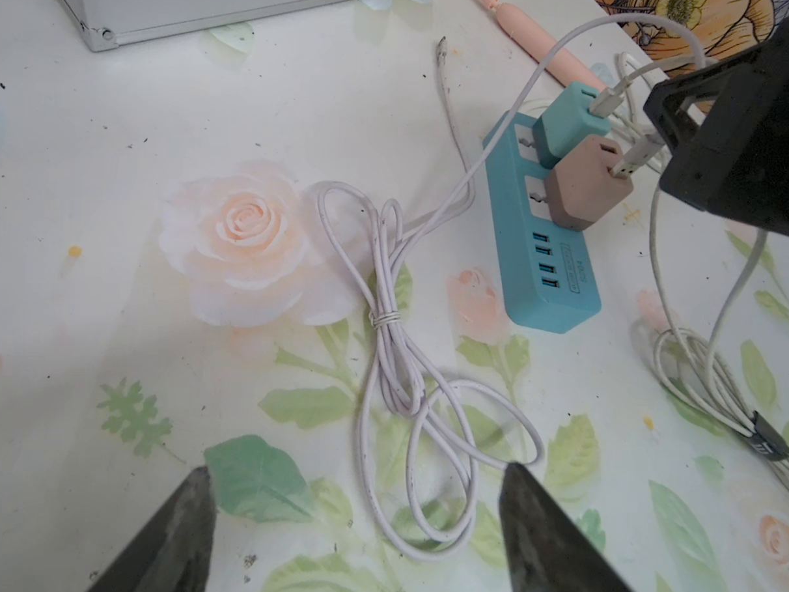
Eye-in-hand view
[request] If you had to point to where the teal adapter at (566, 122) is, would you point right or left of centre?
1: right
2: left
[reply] 1
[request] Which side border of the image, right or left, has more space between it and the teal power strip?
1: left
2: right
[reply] 1
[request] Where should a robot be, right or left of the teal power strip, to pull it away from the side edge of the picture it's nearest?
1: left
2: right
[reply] 1
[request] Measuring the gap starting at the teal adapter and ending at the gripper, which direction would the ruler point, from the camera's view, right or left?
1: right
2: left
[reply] 2
